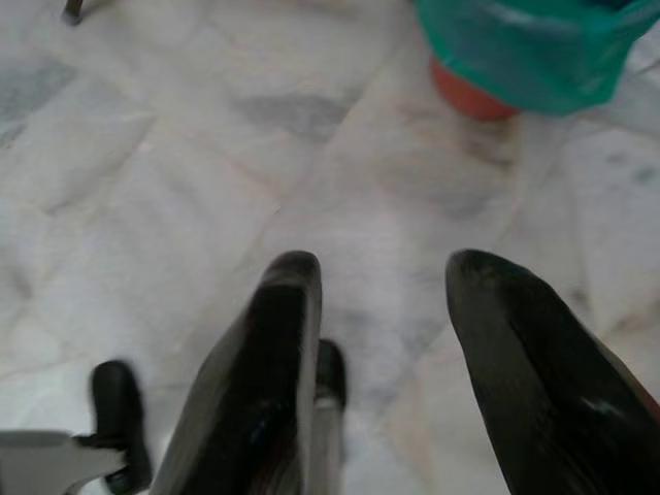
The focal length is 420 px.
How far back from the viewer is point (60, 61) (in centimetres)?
78.0

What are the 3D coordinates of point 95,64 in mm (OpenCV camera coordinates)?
(-440, -332, 773)

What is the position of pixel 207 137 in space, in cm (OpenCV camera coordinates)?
(-21.0, -17.9, 71.3)

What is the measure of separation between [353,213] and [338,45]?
0.322 metres

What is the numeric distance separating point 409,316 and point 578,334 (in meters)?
0.595

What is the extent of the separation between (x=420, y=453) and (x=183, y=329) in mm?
405

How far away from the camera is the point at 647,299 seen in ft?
2.104

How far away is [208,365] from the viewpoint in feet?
0.221

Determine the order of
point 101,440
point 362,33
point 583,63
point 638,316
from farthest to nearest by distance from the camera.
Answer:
point 362,33 > point 638,316 > point 101,440 > point 583,63

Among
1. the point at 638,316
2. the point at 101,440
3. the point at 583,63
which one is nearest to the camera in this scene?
the point at 583,63

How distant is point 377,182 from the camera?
27.04 inches

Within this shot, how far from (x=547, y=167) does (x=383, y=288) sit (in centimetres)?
33.9

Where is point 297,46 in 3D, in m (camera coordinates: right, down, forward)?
(-0.060, -0.356, 0.758)

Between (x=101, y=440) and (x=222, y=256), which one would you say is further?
(x=222, y=256)

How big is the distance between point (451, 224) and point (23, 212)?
2.355ft

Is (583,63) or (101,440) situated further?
(101,440)

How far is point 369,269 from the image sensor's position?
661mm

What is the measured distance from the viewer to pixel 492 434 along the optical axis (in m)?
0.079

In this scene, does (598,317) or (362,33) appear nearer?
(598,317)

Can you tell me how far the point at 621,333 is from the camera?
2.083ft

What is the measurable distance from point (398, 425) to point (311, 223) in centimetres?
33.6

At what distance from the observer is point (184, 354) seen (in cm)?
64.3

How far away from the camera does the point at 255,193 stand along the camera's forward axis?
688 millimetres
